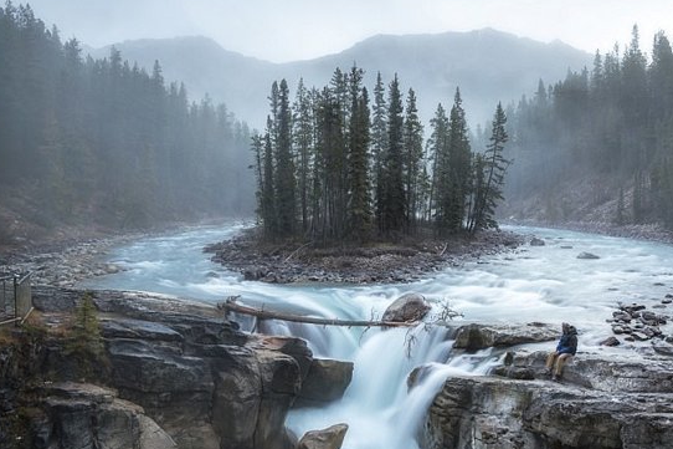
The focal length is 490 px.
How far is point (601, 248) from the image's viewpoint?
48.7m

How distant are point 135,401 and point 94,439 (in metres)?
1.46

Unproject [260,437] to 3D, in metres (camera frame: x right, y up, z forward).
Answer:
(-2.07, -5.90, 13.57)

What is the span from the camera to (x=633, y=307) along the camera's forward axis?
66.1 feet

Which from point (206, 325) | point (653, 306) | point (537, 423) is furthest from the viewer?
point (653, 306)

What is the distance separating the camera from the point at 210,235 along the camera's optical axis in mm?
68130

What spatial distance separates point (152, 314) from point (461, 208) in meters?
46.2

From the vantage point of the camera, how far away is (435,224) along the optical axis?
185 ft

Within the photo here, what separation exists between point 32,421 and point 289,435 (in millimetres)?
6703

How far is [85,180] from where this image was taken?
7381cm

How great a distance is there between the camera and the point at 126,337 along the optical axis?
12.6 meters

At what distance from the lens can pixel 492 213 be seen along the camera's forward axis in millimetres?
62441

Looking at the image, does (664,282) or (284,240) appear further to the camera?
(284,240)

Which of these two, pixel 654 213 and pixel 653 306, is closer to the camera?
pixel 653 306

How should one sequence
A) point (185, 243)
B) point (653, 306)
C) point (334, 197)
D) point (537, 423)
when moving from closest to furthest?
point (537, 423) → point (653, 306) → point (334, 197) → point (185, 243)

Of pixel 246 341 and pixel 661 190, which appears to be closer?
pixel 246 341

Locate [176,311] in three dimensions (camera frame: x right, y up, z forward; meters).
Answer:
(-4.92, -2.74, 15.67)

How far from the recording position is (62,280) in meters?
29.1

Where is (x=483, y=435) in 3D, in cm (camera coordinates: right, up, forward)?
(344, -492, 1091)

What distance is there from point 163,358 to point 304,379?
16.1 ft

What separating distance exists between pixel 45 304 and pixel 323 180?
35.5m

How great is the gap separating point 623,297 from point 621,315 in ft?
18.2

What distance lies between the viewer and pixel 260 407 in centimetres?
1347
